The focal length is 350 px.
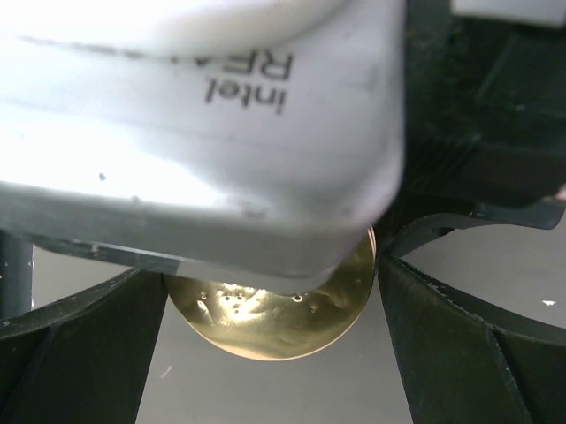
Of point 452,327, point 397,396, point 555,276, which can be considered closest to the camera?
point 452,327

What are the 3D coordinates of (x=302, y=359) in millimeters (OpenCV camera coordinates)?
(12, 87, 208)

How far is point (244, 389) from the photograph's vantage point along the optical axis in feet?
0.71

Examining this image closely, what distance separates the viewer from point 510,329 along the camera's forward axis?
75 millimetres

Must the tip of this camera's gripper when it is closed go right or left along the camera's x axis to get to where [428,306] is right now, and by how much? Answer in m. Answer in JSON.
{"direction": "right", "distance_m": 0.046}

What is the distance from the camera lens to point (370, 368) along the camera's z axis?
0.20m

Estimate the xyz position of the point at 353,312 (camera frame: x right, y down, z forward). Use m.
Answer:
(0.026, 0.036, 0.128)

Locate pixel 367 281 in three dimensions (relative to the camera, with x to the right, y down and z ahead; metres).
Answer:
(0.030, 0.024, 0.125)

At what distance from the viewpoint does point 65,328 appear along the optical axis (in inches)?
3.02

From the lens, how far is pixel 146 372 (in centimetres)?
12.4

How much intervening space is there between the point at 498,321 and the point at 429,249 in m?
0.11

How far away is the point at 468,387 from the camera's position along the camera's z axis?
7.9 centimetres

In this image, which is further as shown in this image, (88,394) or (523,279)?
(523,279)

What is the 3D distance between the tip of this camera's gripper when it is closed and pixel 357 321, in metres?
0.08

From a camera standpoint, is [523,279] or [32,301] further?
[32,301]

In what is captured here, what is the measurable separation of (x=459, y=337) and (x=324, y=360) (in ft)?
0.45

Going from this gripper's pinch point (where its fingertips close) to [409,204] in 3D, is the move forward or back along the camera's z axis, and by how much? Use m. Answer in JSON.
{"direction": "back", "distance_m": 0.029}

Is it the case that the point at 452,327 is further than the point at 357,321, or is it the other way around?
the point at 357,321

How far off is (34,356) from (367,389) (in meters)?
0.19

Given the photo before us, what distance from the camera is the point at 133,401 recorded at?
0.369 feet

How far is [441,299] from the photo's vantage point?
9.6cm

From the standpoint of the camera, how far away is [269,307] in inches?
5.15

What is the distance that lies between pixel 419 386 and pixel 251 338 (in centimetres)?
6.0

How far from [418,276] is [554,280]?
124mm

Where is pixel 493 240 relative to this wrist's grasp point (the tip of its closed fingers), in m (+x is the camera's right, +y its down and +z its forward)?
(0.117, -0.006, 0.036)

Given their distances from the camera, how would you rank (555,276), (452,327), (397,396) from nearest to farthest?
(452,327)
(555,276)
(397,396)
